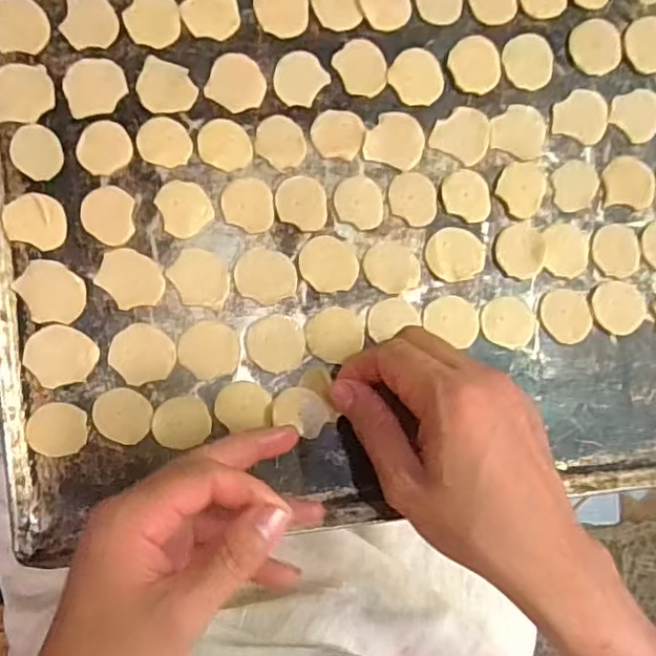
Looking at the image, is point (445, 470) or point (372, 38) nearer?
point (445, 470)

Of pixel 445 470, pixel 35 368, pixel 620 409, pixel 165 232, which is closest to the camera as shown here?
pixel 445 470

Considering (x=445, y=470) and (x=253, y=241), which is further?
(x=253, y=241)

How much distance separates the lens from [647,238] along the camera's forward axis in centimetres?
41.4

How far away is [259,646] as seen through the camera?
37.0cm

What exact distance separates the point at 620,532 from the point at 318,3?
1.185 m

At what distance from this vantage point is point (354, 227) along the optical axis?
14.88 inches

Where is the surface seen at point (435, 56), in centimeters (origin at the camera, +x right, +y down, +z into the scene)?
(5.8, -15.4, 40.3)

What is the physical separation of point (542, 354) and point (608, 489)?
8.6 centimetres

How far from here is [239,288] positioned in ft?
1.174

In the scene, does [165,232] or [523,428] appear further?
[165,232]

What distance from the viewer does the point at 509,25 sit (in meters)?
0.414

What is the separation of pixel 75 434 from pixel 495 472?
0.705 feet

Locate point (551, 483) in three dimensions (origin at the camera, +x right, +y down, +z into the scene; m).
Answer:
(0.099, 0.072, 0.292)

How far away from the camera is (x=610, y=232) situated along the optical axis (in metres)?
0.412

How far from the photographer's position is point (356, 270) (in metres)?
0.375

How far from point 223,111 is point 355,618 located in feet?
1.102

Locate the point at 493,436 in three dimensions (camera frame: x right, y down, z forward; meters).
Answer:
(0.070, 0.049, 0.280)

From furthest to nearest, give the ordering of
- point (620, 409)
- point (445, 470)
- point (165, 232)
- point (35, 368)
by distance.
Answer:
point (620, 409) → point (165, 232) → point (35, 368) → point (445, 470)

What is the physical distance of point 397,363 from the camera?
0.308 metres

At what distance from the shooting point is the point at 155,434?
331 millimetres

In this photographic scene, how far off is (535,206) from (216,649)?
1.079 feet

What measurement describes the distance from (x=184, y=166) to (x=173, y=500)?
0.197m
